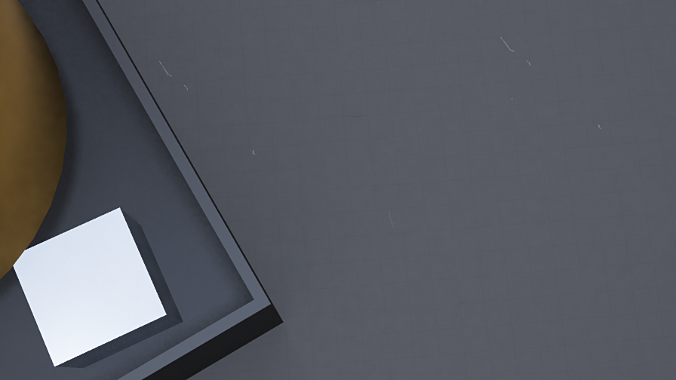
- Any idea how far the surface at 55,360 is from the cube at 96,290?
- 3.5 cm
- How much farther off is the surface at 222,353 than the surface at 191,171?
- 8.2 cm
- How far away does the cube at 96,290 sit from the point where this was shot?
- 44.4 cm
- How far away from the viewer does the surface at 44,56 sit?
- 44.0 cm
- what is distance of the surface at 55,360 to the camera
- 43.8 cm
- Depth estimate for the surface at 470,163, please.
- 51.6 cm
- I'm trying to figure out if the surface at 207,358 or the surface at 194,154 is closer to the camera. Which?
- the surface at 207,358
